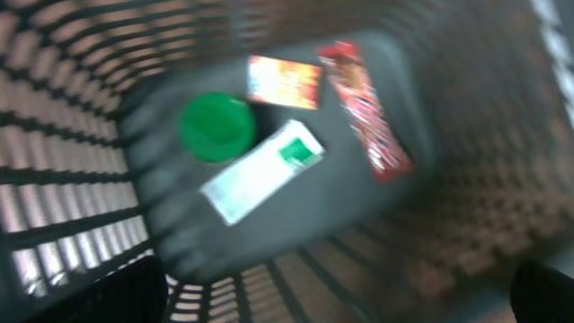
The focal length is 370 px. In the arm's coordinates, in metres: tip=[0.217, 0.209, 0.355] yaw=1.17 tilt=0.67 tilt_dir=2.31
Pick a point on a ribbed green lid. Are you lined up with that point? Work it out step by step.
Ribbed green lid: at (216, 120)
Spot straight below the gripper: (241, 218)
Gap right in the picture ≈ -0.030 m
Gap up in the picture ≈ 0.092 m
Picture right, in the arm's axes = (cos(yaw), sin(yaw)) = (cos(1.17), sin(1.17)) = (0.390, 0.921)
Picture up, in the arm's axes = (-sin(yaw), cos(yaw)) = (-0.921, 0.390)
Move = gap right × picture right + gap up × picture up = -0.030 × (0.390, 0.921) + 0.092 × (-0.921, 0.390) = (-0.096, 0.008) m
Target = tip + move = (0.217, 0.209) + (-0.096, 0.008) = (0.121, 0.217) m
Distance to move = √((-0.096)² + 0.008²) = 0.096 m
Lined up (within 0.02 m)? 0.096 ≥ 0.02, so no
